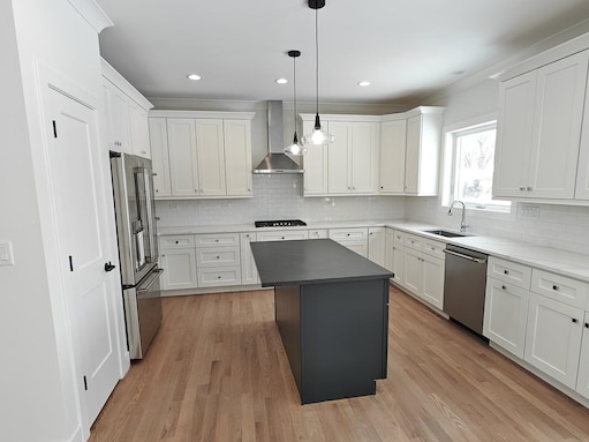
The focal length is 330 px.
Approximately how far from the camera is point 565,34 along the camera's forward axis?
274 centimetres

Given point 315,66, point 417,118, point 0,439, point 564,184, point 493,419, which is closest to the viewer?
point 0,439

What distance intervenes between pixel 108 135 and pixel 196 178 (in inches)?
78.9

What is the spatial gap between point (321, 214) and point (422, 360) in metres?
2.97

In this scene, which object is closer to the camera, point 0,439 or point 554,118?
point 0,439

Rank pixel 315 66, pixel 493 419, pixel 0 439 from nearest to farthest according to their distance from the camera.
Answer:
pixel 0 439 → pixel 493 419 → pixel 315 66

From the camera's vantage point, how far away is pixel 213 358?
2875 mm

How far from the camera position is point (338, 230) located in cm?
481

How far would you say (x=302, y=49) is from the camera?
10.0 feet

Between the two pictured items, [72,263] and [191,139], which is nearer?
[72,263]

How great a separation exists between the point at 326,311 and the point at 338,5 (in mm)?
2090

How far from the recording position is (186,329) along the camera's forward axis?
3.48 metres

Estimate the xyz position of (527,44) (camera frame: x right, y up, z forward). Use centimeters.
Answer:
(211, 159, 300)

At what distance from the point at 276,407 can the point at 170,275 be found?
276 cm

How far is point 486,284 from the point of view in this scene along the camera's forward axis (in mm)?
2910

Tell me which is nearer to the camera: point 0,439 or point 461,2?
point 0,439

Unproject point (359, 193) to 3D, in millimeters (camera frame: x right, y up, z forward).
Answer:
(1011, 419, 5108)

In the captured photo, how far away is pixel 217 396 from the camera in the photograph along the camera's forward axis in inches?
92.0

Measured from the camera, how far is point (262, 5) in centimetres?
231

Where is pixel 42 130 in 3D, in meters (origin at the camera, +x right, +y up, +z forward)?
(-1.27, 0.45, 1.70)

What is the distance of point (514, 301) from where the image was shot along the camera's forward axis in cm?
262

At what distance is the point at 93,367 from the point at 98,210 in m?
1.04

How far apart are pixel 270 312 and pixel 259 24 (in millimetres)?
2934
